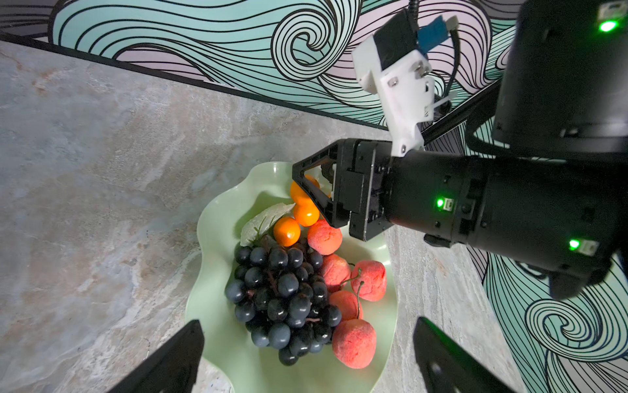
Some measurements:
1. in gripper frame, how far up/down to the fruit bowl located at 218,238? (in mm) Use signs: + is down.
22
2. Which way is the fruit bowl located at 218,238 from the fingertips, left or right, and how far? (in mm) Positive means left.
76
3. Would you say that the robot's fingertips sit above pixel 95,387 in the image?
yes
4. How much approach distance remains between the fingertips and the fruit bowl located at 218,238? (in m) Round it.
0.09
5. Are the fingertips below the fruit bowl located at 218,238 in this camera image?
yes
